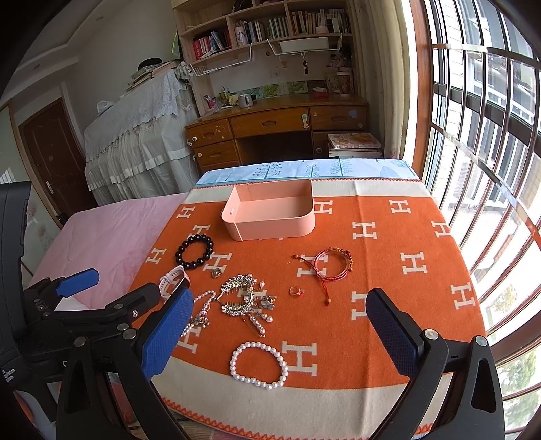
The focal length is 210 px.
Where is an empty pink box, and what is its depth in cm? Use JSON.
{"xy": [270, 210], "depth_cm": 45.3}
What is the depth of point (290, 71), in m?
1.283
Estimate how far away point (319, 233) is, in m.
0.381
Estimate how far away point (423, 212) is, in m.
0.365
